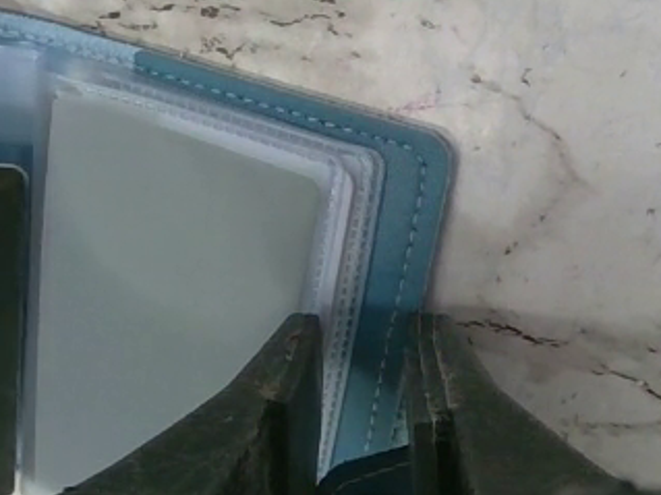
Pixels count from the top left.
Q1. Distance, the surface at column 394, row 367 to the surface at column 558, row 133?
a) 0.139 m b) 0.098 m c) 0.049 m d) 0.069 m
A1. c) 0.049 m

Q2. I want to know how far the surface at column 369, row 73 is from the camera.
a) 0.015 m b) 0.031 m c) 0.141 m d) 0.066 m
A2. c) 0.141 m

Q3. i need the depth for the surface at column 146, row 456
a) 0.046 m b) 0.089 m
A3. b) 0.089 m

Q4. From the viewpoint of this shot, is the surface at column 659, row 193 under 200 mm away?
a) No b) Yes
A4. b) Yes

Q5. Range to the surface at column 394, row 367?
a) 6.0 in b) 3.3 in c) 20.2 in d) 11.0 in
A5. a) 6.0 in

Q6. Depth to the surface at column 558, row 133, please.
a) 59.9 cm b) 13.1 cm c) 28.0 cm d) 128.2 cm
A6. b) 13.1 cm

